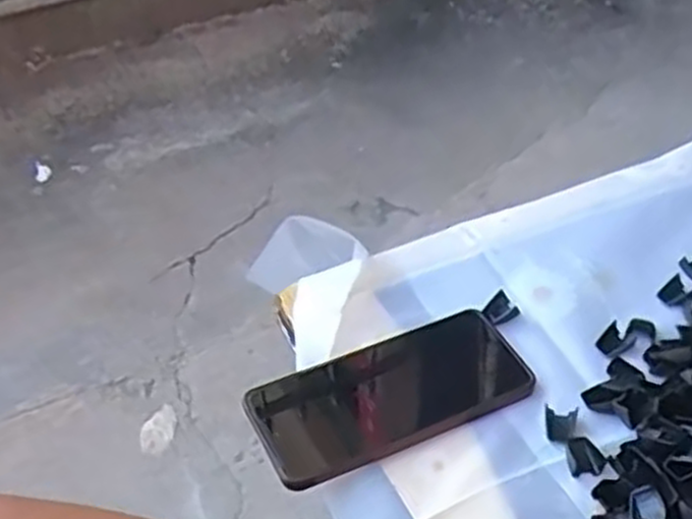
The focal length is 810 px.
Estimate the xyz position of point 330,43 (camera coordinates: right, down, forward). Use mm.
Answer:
(-26, -412, 1690)

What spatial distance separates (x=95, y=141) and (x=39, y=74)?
23.0 cm

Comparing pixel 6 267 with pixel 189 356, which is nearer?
pixel 189 356

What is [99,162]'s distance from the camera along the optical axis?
1483 millimetres

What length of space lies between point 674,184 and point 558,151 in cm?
87.9

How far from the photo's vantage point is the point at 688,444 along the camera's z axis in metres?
0.41

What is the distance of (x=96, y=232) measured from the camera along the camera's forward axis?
4.476 ft

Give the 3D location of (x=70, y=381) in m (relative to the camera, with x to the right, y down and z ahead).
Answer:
(-0.380, 0.173, 1.129)

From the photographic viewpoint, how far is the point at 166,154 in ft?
4.89

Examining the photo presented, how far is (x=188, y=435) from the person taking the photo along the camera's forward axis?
1056 mm

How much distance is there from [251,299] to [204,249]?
0.606 feet

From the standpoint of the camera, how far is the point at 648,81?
162.7 centimetres

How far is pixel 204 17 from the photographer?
171.9 cm

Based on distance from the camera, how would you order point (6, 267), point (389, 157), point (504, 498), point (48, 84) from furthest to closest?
point (48, 84), point (389, 157), point (6, 267), point (504, 498)

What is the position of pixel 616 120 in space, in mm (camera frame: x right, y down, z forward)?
(510, -252, 1552)

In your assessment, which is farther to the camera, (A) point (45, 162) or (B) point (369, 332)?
(A) point (45, 162)

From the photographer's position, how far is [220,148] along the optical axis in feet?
4.92

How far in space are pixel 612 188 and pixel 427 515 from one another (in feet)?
1.09

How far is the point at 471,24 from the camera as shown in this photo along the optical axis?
172.1cm

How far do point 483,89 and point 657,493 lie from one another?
1.23 m

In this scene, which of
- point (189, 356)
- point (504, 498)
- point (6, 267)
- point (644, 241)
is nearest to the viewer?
point (504, 498)

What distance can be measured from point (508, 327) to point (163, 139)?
43.08 inches

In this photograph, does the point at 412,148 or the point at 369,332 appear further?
the point at 412,148
